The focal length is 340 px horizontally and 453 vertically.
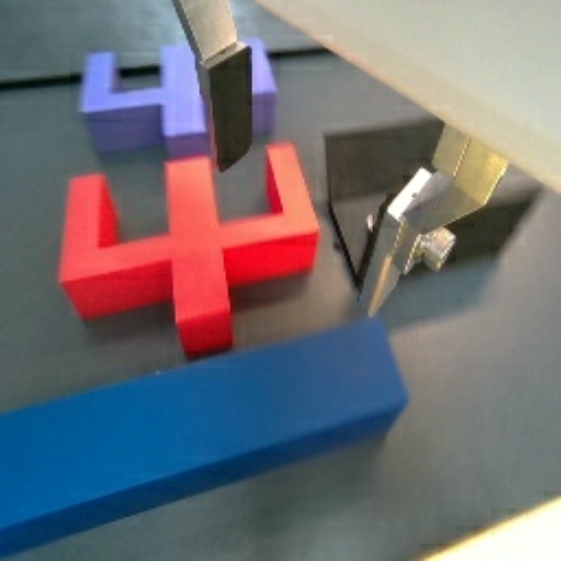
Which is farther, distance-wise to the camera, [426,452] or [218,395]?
[426,452]

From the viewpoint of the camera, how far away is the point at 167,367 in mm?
203

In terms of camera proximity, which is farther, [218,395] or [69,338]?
[69,338]

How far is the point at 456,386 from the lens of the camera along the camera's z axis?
207 millimetres

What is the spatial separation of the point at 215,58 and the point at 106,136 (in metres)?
0.195

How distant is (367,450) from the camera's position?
0.187 metres

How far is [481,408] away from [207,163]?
211 mm

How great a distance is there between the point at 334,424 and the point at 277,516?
0.162 feet

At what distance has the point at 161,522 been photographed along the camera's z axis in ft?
0.548

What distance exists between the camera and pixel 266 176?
265mm

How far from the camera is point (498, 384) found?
0.209 metres

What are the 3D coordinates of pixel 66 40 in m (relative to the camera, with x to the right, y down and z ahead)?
(-0.194, -0.170, 0.318)

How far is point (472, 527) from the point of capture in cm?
17.3

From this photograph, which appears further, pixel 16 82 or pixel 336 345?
pixel 16 82

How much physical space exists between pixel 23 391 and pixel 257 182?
188mm

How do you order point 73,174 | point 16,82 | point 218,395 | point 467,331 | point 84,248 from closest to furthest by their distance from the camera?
point 218,395
point 84,248
point 467,331
point 73,174
point 16,82

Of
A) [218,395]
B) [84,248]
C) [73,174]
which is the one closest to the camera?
[218,395]

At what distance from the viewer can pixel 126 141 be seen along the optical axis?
0.936ft

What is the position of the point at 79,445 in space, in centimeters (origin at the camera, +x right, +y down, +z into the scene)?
(-8.3, 5.3, 14.6)

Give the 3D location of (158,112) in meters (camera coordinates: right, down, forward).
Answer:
(-0.093, -0.103, 0.276)

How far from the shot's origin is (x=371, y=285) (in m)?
0.132

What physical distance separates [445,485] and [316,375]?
8.7 centimetres

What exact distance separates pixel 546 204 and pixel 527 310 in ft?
0.313
